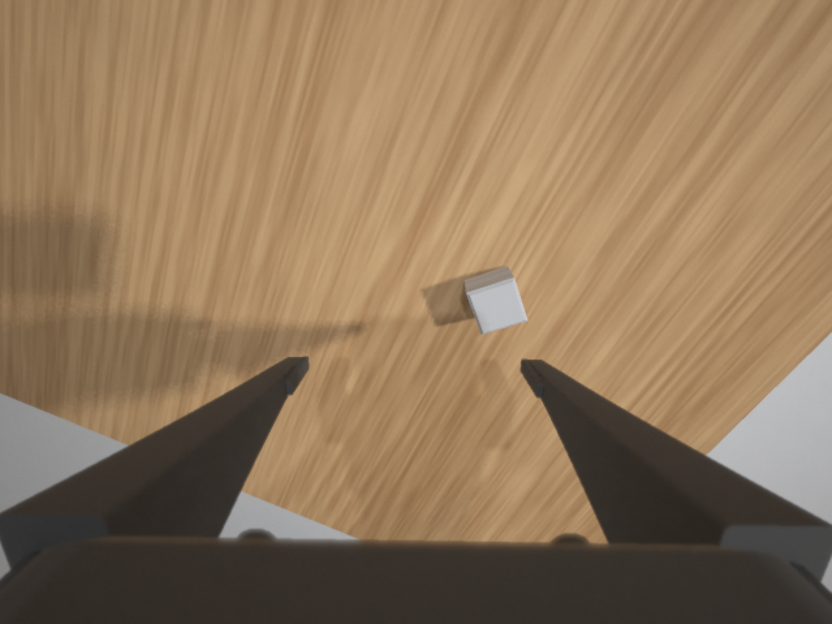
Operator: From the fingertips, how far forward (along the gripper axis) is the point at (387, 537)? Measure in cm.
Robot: 9 cm.
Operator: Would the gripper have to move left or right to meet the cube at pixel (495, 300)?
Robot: Right.
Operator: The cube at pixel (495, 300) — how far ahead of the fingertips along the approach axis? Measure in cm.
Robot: 5 cm.
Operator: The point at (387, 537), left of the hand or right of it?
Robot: Left.
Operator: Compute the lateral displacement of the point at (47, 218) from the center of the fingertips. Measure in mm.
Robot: Left by 209 mm.
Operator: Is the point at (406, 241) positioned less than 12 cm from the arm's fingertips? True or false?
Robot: True.
